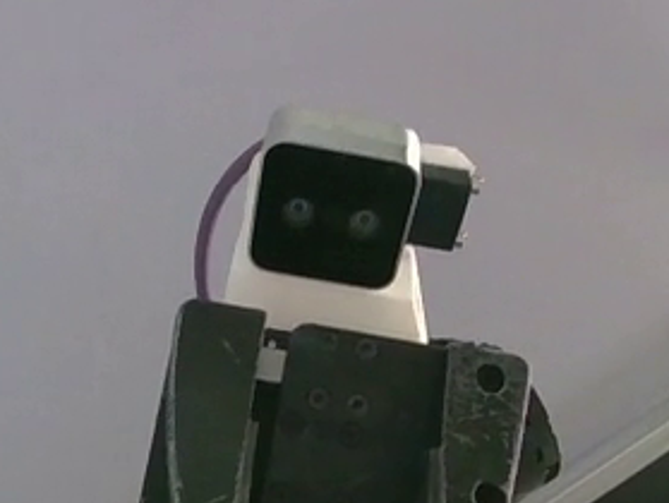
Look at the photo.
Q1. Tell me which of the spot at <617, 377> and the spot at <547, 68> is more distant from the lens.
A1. The spot at <617, 377>

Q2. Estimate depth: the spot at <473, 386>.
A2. 21.2 cm

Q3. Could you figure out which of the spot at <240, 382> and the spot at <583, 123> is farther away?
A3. The spot at <583, 123>

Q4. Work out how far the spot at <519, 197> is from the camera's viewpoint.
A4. 81.0 cm

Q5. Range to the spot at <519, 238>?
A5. 82.8 cm

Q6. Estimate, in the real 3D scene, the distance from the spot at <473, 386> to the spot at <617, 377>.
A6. 76.2 cm

